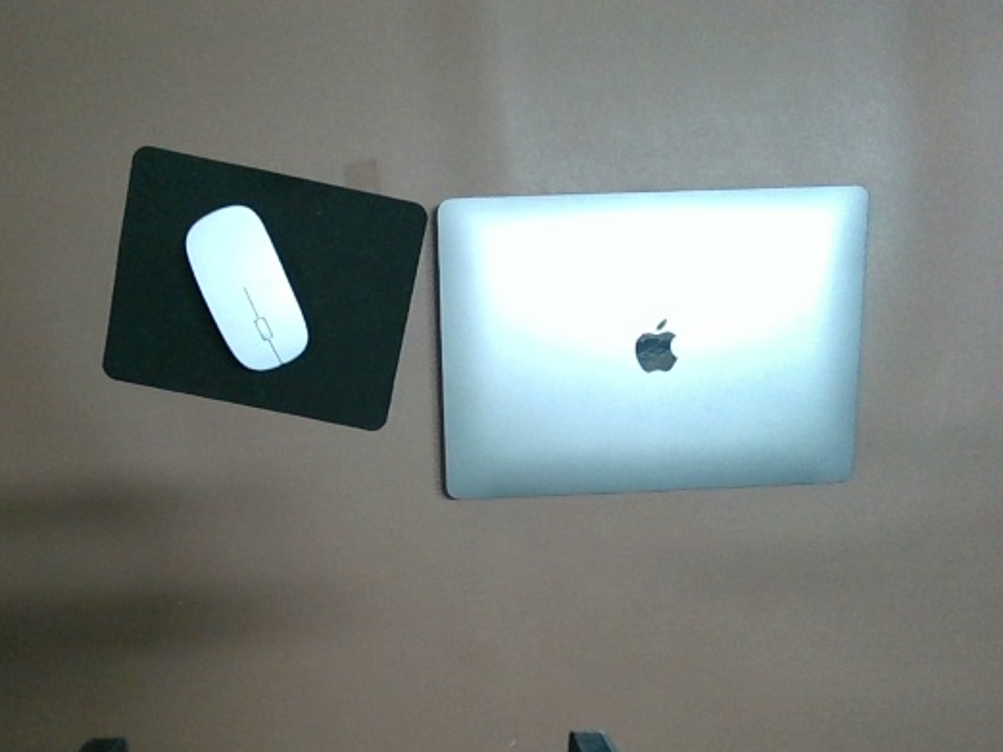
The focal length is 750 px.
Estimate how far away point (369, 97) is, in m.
0.51
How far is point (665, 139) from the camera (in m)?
0.51
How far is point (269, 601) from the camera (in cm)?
56.1
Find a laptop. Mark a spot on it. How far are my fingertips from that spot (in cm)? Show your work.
Where the fingertips would meet: pixel (353, 751), depth ≈ 16.4 cm
Laptop: pixel (644, 341), depth ≈ 52.8 cm
Forward = object depth − fingertip depth = 52.8 − 16.4 = 36.4 cm
Right of the fingertips ≈ 18.4 cm
Down from the fingertips ≈ -15.3 cm
Total distance = √(forward² + right² + down²) = √(36.4² + 18.4² + (-15.3)²) = 43.6 cm
